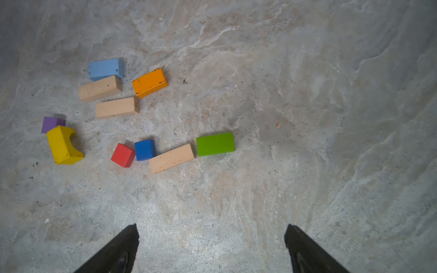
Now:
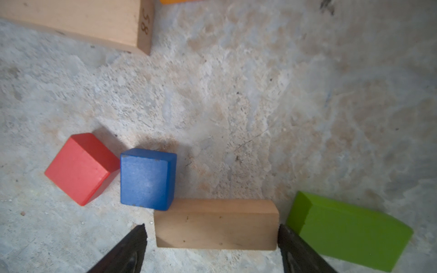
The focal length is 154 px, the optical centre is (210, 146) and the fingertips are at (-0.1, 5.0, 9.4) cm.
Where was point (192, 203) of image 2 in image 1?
[162, 154]
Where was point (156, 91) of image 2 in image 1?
[143, 122]
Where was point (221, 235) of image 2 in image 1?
[173, 159]
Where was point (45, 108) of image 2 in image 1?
[108, 141]
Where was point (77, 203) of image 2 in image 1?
[123, 167]
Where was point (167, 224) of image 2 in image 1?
[154, 163]
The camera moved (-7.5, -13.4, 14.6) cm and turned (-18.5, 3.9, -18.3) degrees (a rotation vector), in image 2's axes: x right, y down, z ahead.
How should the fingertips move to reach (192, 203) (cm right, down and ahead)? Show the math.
Match in image 1: (162, 154)
Lens distortion: small
Without the rotation = (162, 154) rotated by (18.5, -3.9, 18.3) degrees = (156, 85)
Parallax in y = 85 − 203 = -118 px
Pixels from centre = 85 − 146 = -61 px
Depth = (focal length × move down − pixels from centre × move ahead) ÷ parallax = (154 × (-13.4) − (-61) × 14.6) ÷ (-118) = (-2063.6 − (-890.6)) ÷ (-118) = -1173 ÷ (-118) = 9.9 cm
Right of the camera ≈ -1.2 cm
Down from the camera ≈ 3.4 cm
From the fingertips = (right, down, depth) − fingertips = (-1.2, 3.4, 9.9) − (-0.1, 5.0, 9.4) = (-1.1, -1.6, 0.5) cm
Between the fingers? maybe
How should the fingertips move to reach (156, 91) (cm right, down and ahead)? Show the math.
Match in image 1: (143, 122)
Lens distortion: small
Without the rotation = (143, 122) rotated by (18.5, -3.9, 18.3) degrees = (142, 39)
Parallax in y = 39 − 91 = -52 px
Pixels from centre = 39 − 146 = -107 px
Depth = (focal length × move down − pixels from centre × move ahead) ÷ parallax = (154 × (-13.4) − (-107) × 14.6) ÷ (-52) = (-2063.6 − (-1562.2)) ÷ (-52) = -501.4 ÷ (-52) = 9.6 cm
Right of the camera ≈ -3.4 cm
Down from the camera ≈ -3.2 cm
From the fingertips = (right, down, depth) − fingertips = (-3.4, -3.2, 9.6) − (-0.1, 5.0, 9.4) = (-3.3, -8.2, 0.2) cm
Between the fingers? no
